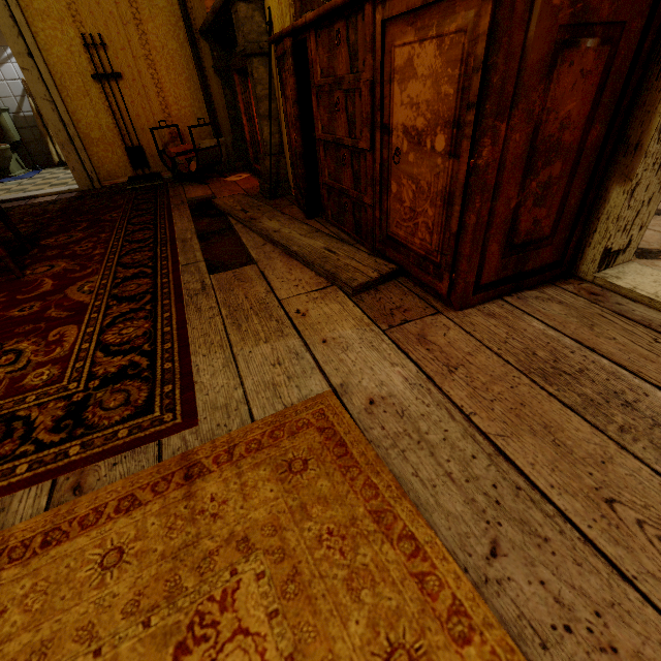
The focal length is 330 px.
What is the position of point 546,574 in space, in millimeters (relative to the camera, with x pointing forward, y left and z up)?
(553, -362, -409)

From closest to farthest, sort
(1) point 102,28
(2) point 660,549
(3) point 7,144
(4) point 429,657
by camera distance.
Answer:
1. (4) point 429,657
2. (2) point 660,549
3. (1) point 102,28
4. (3) point 7,144

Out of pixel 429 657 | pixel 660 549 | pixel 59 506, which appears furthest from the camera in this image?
pixel 59 506

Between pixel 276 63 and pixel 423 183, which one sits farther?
pixel 276 63

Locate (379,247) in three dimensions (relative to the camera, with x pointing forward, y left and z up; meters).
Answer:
(1.54, -0.23, 0.39)

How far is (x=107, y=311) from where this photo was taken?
4.46ft

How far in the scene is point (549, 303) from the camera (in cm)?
118

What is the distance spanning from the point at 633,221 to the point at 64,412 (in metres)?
1.95

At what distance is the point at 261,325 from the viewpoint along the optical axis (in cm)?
121

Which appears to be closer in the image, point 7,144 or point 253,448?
point 253,448

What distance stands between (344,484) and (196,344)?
728 mm

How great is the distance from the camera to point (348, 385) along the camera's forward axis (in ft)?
3.07

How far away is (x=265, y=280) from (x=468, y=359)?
3.04ft

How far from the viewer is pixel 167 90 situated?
11.0 feet

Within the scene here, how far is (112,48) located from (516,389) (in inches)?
170

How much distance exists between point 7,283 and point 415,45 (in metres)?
2.09

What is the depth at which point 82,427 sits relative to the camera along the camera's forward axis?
87 cm

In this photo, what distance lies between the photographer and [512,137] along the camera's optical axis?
35.3 inches

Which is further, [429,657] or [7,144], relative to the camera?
[7,144]

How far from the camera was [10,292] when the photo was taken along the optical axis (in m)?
1.58

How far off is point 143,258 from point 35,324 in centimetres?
62

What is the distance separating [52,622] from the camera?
540mm

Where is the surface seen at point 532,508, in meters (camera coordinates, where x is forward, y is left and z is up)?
(0.64, -0.39, -0.34)
